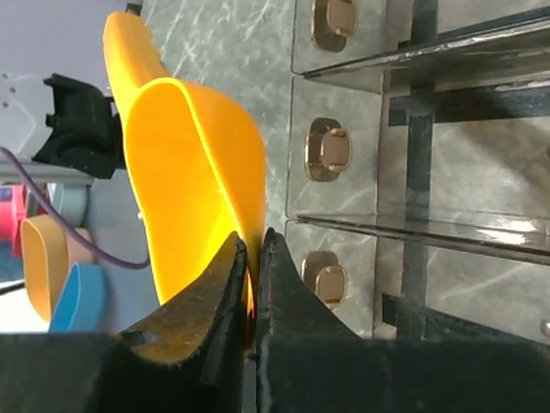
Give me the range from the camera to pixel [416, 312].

29.2 cm

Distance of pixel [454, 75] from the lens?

26.8 cm

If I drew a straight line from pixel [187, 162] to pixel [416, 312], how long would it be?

16.2 cm

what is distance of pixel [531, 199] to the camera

23.5 cm

